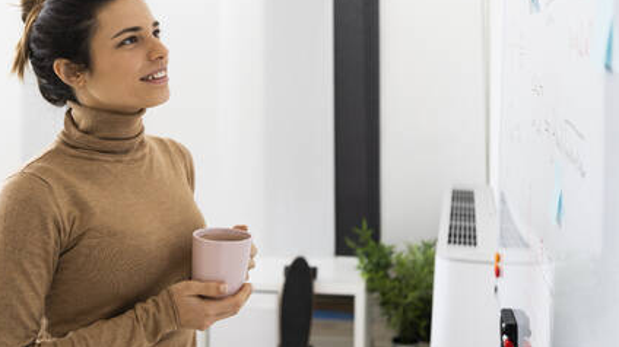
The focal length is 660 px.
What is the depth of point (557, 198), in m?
0.70
